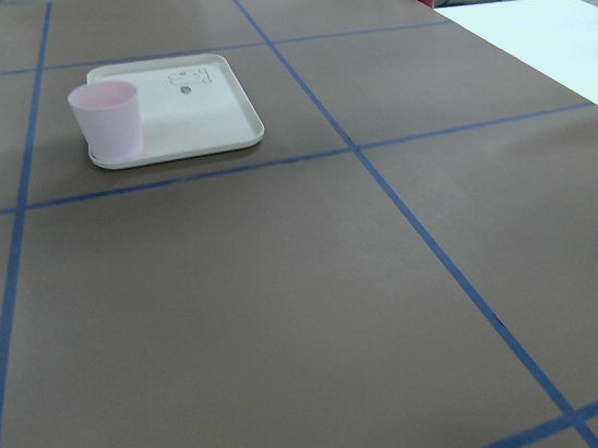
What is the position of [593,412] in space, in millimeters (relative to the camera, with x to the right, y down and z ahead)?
(217, 140, 365)

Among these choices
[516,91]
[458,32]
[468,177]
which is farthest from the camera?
[458,32]

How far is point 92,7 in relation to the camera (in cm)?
111.7

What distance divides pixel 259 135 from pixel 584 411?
1.549 ft

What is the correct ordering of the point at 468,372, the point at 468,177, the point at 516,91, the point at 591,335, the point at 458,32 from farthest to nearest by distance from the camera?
the point at 458,32 → the point at 516,91 → the point at 468,177 → the point at 591,335 → the point at 468,372

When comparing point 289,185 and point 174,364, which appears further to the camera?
point 289,185

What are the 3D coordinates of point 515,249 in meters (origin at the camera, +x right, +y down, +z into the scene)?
(0.219, 0.025, 0.503)

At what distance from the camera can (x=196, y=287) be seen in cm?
46.8

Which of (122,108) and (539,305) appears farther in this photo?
(122,108)

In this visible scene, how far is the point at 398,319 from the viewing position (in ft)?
1.427

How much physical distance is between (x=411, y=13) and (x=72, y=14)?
72.2 centimetres

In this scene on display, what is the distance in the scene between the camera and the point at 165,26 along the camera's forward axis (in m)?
1.017

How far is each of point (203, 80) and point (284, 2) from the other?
44.2 cm

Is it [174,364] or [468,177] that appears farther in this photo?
[468,177]

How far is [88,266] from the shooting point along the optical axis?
19.34 inches

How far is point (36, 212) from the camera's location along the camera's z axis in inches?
21.92

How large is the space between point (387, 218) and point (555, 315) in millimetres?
189

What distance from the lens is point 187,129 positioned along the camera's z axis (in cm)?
69.2

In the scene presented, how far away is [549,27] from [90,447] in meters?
1.432

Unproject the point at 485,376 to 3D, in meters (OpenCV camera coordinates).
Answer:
(0.145, 0.120, 0.390)

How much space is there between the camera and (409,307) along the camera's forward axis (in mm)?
446

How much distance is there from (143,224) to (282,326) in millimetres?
205

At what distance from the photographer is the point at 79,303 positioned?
1.492 feet
